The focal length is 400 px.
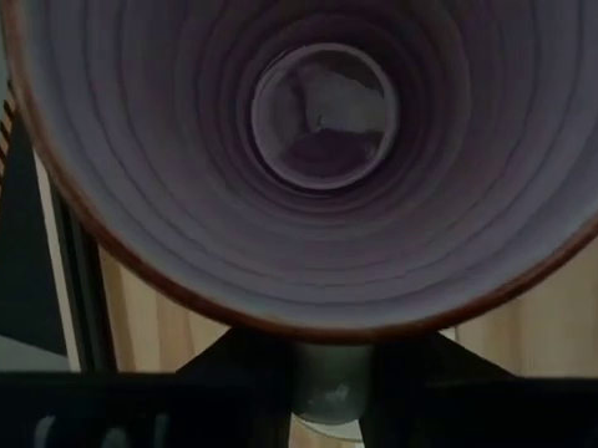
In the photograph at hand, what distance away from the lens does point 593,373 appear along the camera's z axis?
0.302 metres

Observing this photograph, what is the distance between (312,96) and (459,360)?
0.100 metres

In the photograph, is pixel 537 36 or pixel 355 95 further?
pixel 355 95

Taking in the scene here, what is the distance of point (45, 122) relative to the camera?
0.059 metres

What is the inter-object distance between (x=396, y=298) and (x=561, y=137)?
41mm

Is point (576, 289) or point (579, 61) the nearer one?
point (579, 61)

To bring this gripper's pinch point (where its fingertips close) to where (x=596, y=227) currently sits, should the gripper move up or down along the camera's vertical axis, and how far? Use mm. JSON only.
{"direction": "up", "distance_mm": 20}

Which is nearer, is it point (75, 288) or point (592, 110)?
point (592, 110)

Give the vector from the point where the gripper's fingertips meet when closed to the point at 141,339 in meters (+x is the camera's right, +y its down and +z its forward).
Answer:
(-0.134, 0.072, 0.208)

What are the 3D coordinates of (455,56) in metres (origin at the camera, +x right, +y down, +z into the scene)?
(0.041, -0.044, 0.107)

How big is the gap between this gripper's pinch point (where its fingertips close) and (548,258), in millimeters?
62

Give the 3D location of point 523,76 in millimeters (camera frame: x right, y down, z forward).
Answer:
(47, -31, 85)

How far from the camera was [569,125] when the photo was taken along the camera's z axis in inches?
2.73

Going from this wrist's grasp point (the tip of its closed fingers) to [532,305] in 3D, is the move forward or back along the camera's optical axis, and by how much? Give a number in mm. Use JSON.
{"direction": "forward", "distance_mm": 187}

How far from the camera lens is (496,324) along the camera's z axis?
300 mm

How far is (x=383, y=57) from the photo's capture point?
129 mm

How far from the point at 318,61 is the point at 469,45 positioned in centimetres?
5.0

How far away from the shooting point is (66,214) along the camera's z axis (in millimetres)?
289

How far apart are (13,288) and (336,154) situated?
1440 mm

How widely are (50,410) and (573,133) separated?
0.081 meters

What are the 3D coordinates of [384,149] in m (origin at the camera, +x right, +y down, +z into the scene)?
(0.028, -0.025, 0.136)

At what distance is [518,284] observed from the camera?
57 millimetres

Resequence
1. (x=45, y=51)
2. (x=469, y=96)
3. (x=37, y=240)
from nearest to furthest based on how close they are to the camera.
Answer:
(x=45, y=51) → (x=469, y=96) → (x=37, y=240)

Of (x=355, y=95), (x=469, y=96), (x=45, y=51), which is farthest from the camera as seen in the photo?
(x=355, y=95)

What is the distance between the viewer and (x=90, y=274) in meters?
0.299

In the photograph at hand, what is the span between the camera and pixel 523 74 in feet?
0.279
